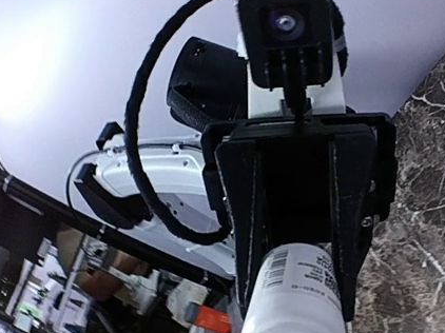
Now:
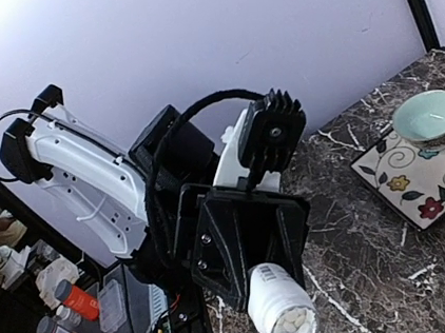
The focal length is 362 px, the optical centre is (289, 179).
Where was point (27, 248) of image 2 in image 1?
[155, 271]
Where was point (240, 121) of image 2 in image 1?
moved
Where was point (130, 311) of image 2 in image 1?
hidden
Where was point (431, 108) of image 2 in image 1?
out of view
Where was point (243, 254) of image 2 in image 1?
moved
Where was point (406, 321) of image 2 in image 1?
out of view
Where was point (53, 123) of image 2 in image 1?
moved
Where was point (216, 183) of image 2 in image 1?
moved
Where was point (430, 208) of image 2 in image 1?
out of view
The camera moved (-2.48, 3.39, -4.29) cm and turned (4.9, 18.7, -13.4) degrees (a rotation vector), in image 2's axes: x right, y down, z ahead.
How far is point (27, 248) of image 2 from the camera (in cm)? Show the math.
Match in image 1: (155, 271)
Lens distortion: too large to triangulate
Depth ≈ 116.0 cm
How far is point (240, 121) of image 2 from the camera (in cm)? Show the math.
Match in image 1: it moved, so can't triangulate
Depth ≈ 24.6 cm
